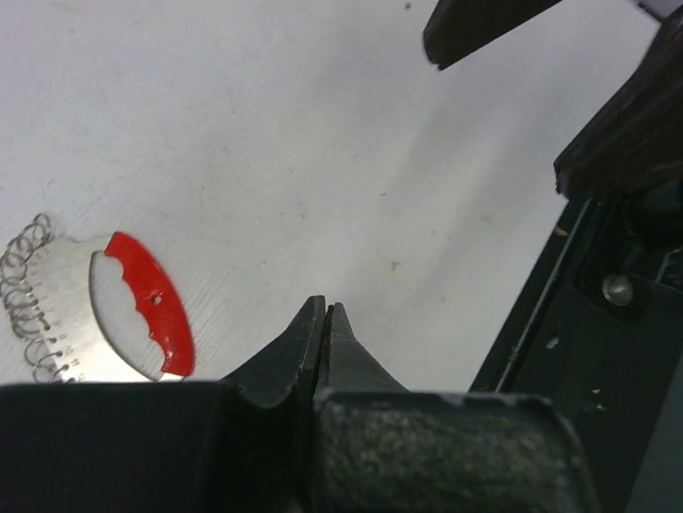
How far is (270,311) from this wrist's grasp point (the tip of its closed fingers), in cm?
18.0

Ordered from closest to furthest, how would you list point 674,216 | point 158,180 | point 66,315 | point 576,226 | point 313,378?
point 313,378, point 66,315, point 158,180, point 674,216, point 576,226

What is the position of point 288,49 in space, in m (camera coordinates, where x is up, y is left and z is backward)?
(0.187, 0.045, -0.370)

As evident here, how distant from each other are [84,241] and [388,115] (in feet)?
0.880

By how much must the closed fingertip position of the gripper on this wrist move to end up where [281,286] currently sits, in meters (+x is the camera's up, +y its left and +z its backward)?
(-0.003, 0.040, -0.178)

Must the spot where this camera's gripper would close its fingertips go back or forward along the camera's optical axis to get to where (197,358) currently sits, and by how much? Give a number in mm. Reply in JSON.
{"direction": "forward", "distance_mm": 155}

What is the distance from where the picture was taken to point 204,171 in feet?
1.093

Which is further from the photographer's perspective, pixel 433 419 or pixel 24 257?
pixel 24 257

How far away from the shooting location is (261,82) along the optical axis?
1.176 ft

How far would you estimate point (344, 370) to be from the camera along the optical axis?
0.085m

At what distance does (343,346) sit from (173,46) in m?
0.350

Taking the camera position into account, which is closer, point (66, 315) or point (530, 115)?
point (66, 315)

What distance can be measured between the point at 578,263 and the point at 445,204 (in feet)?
0.455

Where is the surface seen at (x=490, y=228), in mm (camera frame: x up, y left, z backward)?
(29, -134, -373)

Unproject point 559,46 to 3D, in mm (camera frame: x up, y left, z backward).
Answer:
(223, -230, -432)

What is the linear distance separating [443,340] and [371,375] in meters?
0.276

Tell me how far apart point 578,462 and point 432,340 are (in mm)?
321

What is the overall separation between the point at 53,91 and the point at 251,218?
182 millimetres

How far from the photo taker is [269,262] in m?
0.329

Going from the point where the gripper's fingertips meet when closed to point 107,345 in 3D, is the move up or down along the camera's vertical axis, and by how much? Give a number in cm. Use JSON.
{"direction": "down", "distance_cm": 4.2}

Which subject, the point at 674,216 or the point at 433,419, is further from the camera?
the point at 674,216

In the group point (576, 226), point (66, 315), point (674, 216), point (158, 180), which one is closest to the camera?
point (66, 315)

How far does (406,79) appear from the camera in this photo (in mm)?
387

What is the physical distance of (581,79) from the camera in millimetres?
429

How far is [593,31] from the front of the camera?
0.446 m

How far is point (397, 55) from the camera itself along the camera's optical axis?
1.282 ft

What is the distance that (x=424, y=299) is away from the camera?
348mm
